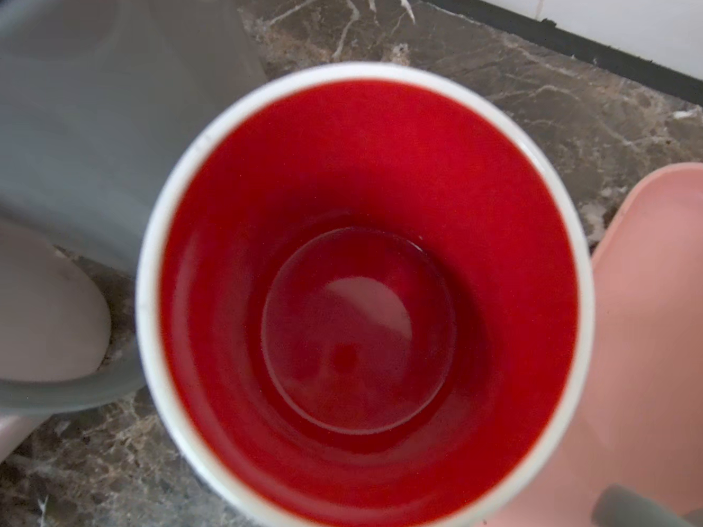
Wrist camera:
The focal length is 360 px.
Which way should the grey mug at (61, 88) be pushed to move it toward the nearest side edge of the photo, right or left? Left
If you kept only the pixel columns with index above width / 2, would the part of the tray at (689, 284) still be visible? Yes
From the camera's view, which way would the grey mug at (61, 88) have to be slid to move it away from the gripper, left or right? Left
